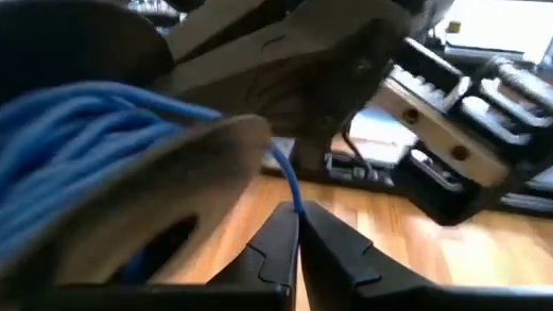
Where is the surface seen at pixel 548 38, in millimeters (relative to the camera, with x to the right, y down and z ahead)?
(2190, -943, 2886)

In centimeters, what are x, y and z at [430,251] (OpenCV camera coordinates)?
(19.1, 11.9, 43.4)

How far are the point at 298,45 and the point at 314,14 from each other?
0.013 meters

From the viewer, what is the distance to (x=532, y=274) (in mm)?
416

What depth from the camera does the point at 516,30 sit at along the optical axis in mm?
2912

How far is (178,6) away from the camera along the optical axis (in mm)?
173

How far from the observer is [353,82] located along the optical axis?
11.8cm

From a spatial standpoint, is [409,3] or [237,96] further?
[409,3]

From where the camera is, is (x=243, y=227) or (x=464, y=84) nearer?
(x=464, y=84)

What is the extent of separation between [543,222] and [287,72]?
0.560 m

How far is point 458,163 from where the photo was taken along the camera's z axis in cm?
12.3

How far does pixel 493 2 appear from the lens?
286.8 cm

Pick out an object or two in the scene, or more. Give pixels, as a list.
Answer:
- cords [75, 141]

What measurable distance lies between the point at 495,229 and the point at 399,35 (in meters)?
0.477

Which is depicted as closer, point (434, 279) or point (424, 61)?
point (424, 61)

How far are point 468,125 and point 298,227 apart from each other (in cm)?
7.6

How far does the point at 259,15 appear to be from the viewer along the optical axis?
0.111 meters

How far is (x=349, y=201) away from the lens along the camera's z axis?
508mm
